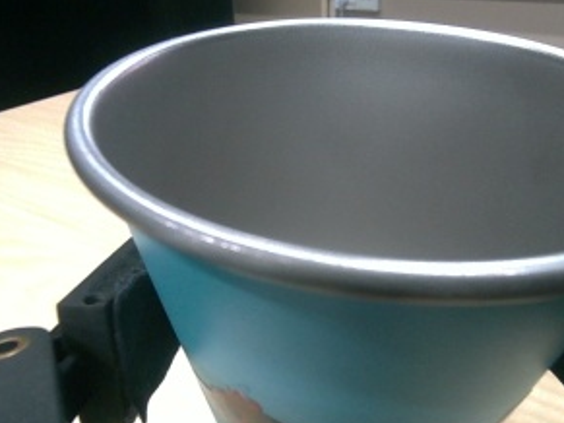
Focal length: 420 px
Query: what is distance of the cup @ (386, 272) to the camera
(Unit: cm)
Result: 3.5 cm.
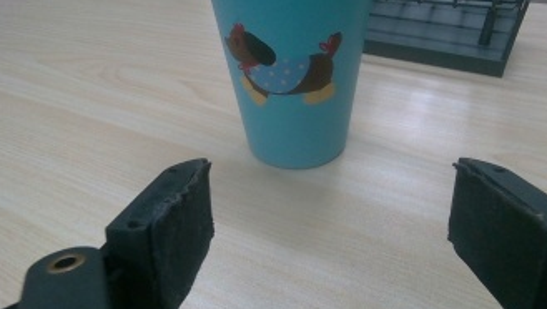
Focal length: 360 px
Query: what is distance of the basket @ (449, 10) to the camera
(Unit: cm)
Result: 30.7 cm.
